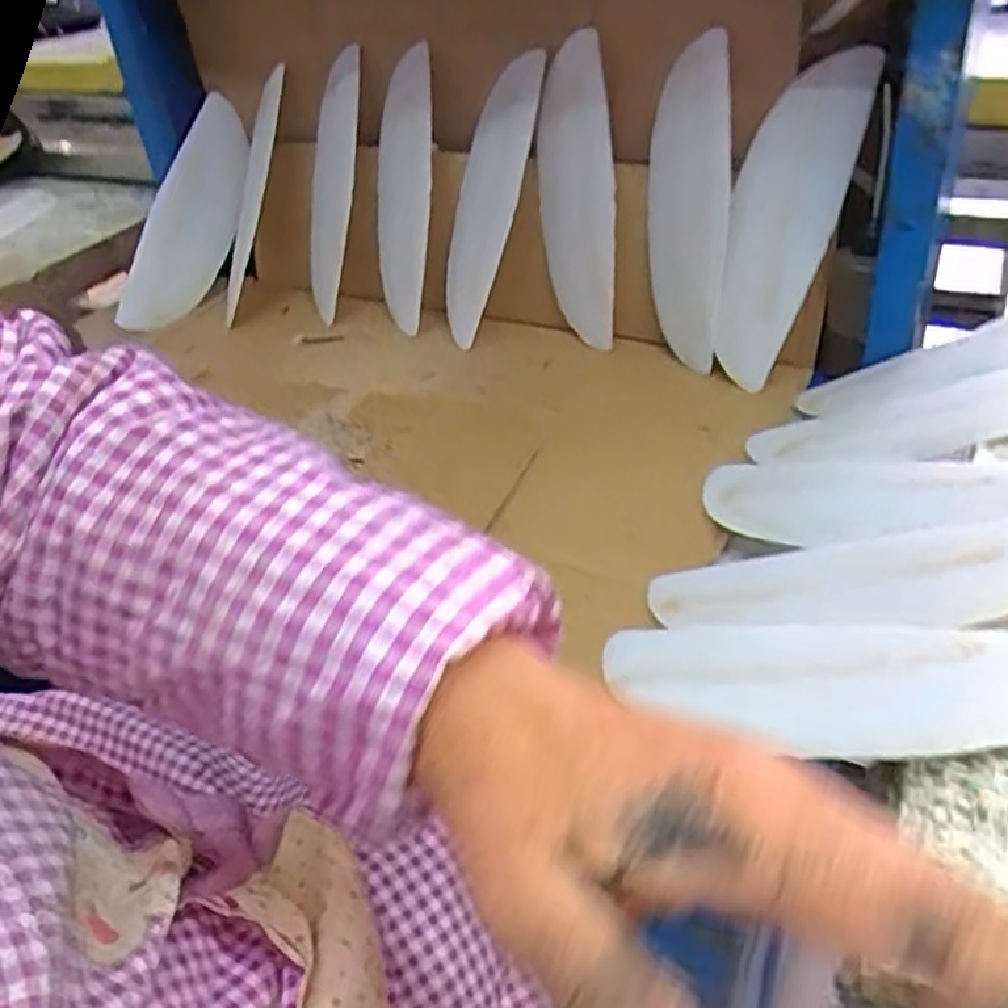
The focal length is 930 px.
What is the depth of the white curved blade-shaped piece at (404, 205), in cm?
78.5
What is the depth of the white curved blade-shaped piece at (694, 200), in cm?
73.6
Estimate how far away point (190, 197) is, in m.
0.868
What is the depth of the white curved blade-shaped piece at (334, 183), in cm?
81.2
